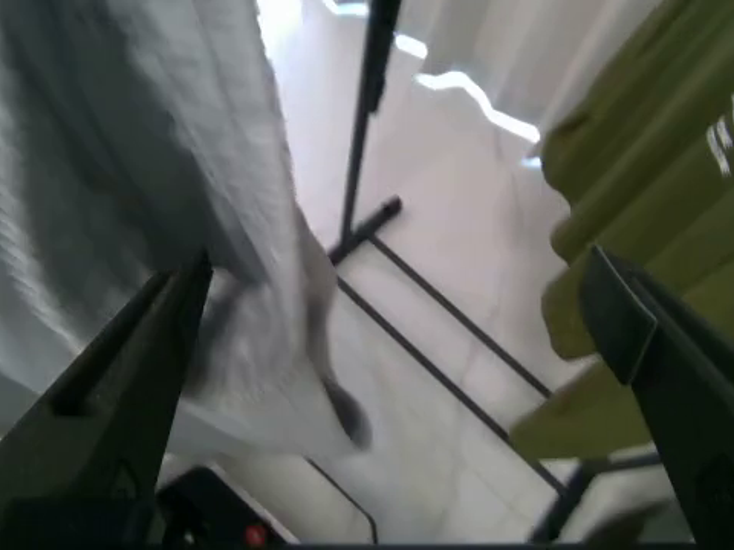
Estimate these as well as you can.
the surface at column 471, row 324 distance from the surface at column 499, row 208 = 0.35 metres.
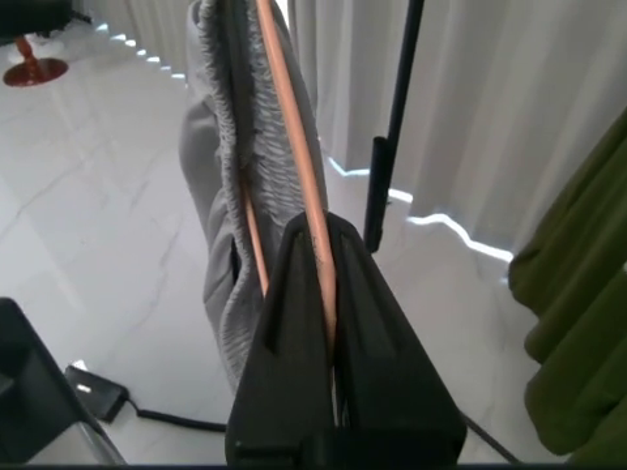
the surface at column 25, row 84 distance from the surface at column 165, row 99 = 0.99 metres.
